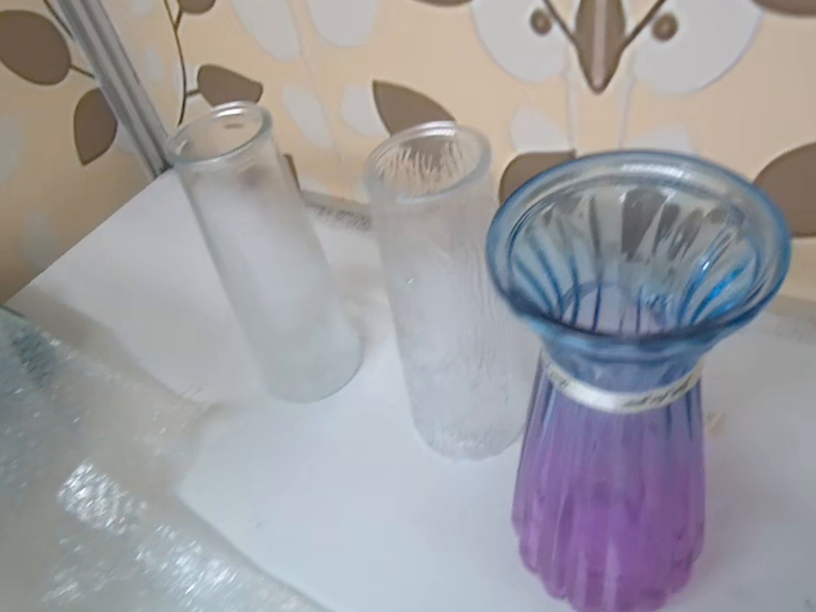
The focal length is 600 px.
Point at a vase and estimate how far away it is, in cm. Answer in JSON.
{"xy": [640, 250], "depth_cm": 24.5}
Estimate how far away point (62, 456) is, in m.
0.485
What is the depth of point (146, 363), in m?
0.557
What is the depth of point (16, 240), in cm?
71.0
